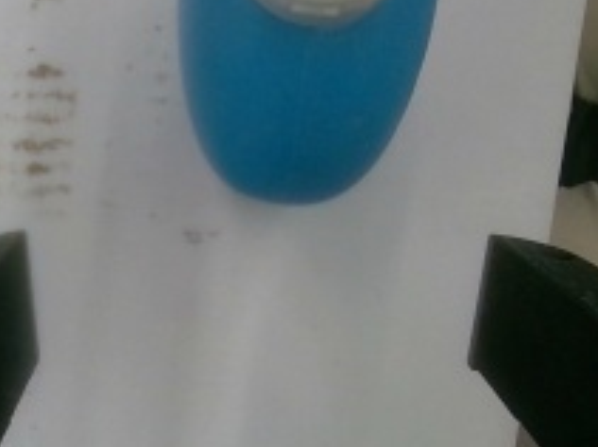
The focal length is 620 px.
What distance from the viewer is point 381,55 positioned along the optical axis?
119 mm

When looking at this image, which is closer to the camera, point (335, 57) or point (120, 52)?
point (335, 57)

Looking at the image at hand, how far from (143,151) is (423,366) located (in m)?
0.167

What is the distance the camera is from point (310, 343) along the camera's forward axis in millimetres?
296

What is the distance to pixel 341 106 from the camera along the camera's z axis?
0.123 meters

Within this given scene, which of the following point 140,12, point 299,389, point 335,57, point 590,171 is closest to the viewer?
point 335,57

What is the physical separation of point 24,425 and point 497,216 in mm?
248

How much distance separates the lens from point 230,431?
0.295 m

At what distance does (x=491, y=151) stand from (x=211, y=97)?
19.9 centimetres

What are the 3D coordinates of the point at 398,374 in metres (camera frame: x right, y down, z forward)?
(0.046, 0.072, 0.301)

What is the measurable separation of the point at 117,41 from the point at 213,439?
0.196 metres

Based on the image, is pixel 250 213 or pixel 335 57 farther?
pixel 250 213

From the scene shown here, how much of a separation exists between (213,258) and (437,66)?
0.133 m

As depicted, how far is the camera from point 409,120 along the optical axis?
29.2 cm

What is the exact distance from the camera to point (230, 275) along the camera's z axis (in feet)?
0.950

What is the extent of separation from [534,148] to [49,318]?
0.238 meters

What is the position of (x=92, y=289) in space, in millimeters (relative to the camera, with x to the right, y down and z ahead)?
(-99, 32, 283)

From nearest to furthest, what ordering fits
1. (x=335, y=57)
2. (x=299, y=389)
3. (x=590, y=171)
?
(x=335, y=57) < (x=299, y=389) < (x=590, y=171)

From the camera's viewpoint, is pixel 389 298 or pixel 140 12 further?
pixel 389 298

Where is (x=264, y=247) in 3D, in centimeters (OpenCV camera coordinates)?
(-1.7, 1.1, 29.0)

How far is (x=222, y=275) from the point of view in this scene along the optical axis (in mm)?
289

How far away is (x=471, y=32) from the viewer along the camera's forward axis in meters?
0.292

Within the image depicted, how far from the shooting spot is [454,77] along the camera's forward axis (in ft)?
0.960
